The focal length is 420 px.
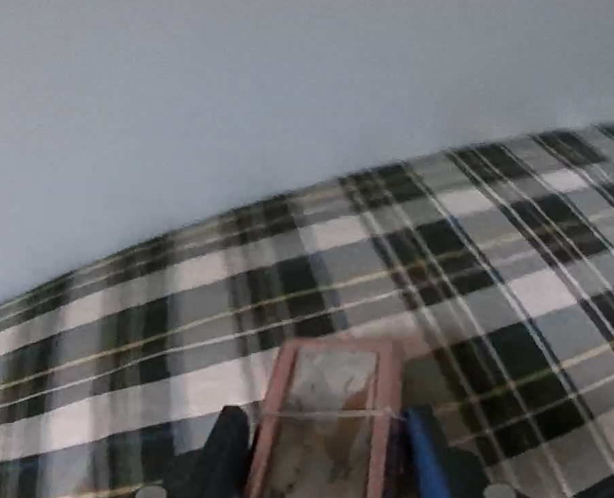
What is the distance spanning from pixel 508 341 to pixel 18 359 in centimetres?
27.0

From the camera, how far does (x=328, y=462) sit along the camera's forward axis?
0.101 metres

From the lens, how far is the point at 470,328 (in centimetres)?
16.1

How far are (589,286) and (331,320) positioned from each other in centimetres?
12.4

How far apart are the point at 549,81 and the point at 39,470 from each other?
1.243 ft

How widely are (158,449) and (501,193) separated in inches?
8.86

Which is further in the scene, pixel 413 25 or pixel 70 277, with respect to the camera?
pixel 70 277

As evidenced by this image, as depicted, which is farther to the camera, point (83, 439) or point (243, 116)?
point (243, 116)

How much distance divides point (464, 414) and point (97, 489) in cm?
15.0

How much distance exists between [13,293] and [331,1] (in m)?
0.273

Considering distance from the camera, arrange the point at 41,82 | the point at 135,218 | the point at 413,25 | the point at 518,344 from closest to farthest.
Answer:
the point at 518,344 < the point at 41,82 < the point at 413,25 < the point at 135,218

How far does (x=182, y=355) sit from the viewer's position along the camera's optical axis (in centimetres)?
18.3

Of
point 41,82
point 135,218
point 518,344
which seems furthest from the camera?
point 135,218

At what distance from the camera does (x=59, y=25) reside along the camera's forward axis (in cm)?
16.0

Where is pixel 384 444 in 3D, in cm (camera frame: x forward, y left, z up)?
(10.3, -2.1, -5.3)

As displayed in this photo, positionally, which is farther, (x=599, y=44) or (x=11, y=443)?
(x=599, y=44)

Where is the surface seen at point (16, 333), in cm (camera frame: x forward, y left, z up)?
(22.6, 19.6, -4.9)

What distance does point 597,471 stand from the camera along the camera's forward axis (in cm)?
10.2

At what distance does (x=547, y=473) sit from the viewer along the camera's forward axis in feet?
0.353

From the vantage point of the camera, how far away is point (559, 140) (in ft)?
0.878

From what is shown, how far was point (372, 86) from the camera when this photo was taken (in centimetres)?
22.4

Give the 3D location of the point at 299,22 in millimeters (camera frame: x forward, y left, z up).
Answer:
(193, 5, 118)

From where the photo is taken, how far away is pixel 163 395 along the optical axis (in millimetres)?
167
